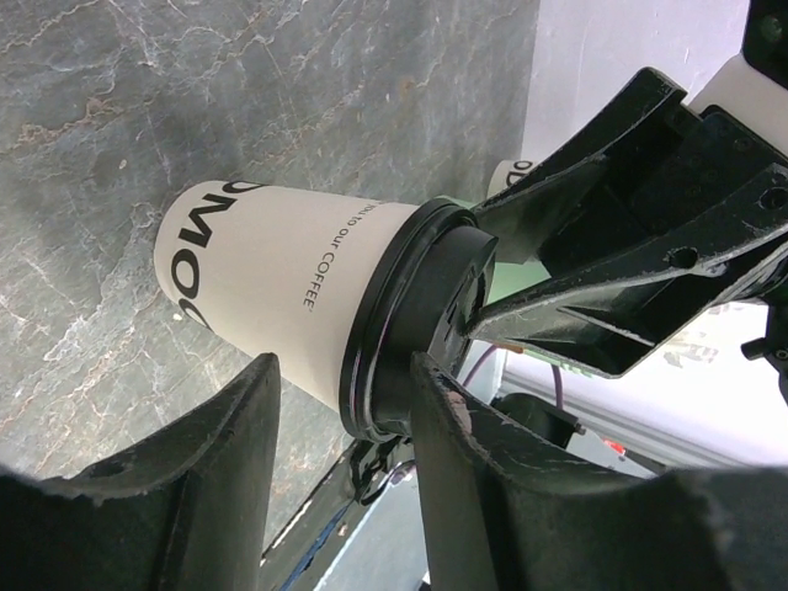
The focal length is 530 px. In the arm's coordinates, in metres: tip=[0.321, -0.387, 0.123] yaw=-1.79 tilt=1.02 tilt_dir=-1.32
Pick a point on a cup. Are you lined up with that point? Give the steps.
Cup: at (276, 283)
Spot straight below the gripper: (107, 269)
Gap right in the picture ≈ 0.023 m
Gap up in the picture ≈ 0.003 m
Picture right, in the arm's axes = (cos(yaw), sin(yaw)) = (cos(-1.79), sin(-1.79)) = (-0.217, -0.976)
Picture up, in the arm's axes = (-sin(yaw), cos(yaw)) = (0.976, -0.217)
Move = gap right × picture right + gap up × picture up = 0.023 × (-0.217, -0.976) + 0.003 × (0.976, -0.217) = (-0.002, -0.023) m
Goal = tip + move = (0.321, -0.387) + (-0.002, -0.023) = (0.319, -0.410) m
Length of the move = √((-0.002)² + (-0.023)²) = 0.023 m
Lined up (within 0.02 m)? 0.023 ≥ 0.02, so no
